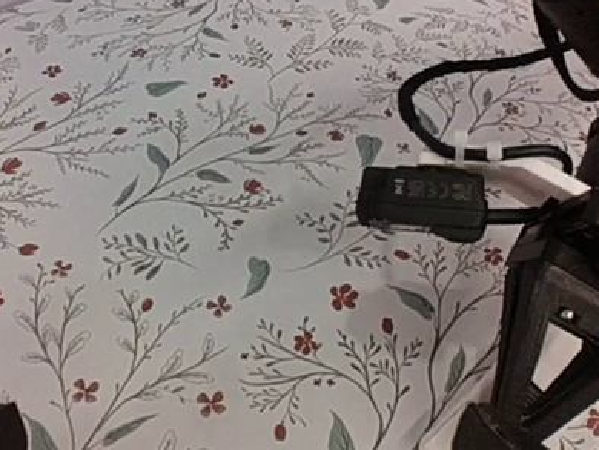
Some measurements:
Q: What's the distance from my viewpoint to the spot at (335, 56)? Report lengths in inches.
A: The depth of the spot at (335, 56) is 16.9 inches.
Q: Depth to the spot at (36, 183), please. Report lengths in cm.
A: The spot at (36, 183) is at a depth of 30.9 centimetres.
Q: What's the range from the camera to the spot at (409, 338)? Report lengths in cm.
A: The distance from the camera to the spot at (409, 338) is 27.8 centimetres.
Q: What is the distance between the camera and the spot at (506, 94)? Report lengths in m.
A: The distance between the lens and the spot at (506, 94) is 0.428 metres.
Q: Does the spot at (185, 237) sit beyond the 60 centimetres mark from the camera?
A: no
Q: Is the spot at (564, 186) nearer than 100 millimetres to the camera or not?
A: no
